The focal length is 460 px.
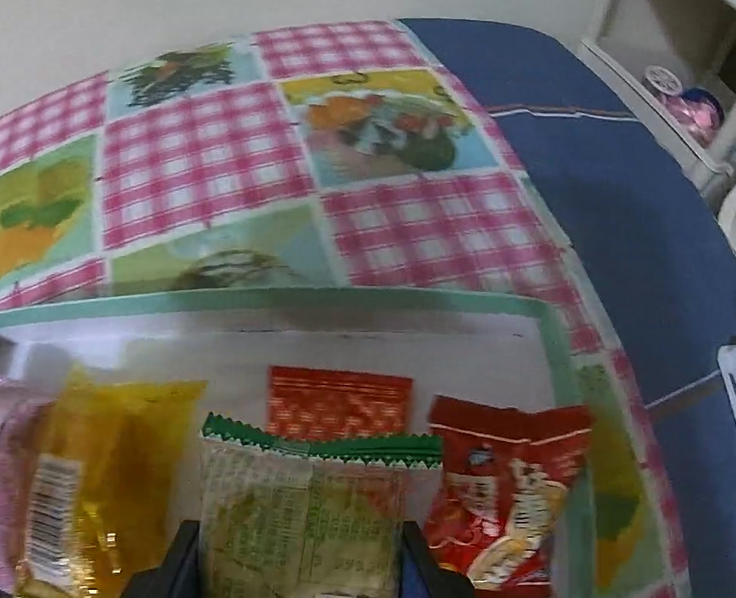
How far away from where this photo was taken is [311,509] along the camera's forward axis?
0.322 ft

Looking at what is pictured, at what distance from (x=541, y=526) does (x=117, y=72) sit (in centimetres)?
42.1

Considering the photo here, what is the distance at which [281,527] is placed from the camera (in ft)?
0.31

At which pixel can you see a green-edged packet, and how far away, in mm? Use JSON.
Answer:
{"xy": [308, 520], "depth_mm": 97}

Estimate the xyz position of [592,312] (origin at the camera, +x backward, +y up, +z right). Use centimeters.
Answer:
(-23.2, -0.1, 12.4)

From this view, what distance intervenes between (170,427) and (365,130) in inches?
8.48

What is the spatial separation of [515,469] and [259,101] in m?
0.27

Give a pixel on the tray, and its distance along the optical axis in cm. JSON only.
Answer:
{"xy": [556, 364], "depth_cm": 18.8}

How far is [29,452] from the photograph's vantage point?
0.471 ft

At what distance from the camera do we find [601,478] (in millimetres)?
185

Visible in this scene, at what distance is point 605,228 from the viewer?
267 millimetres

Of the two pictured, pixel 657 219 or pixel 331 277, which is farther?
pixel 657 219

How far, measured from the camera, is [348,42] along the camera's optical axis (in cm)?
34.3

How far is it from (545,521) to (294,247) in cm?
17.3

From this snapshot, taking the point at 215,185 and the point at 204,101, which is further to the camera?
the point at 204,101

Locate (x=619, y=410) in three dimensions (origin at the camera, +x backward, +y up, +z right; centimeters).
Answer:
(-20.4, -4.8, 13.1)

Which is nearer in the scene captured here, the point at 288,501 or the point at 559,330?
the point at 288,501

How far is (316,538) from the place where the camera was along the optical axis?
0.311ft

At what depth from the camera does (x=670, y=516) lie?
0.585 feet
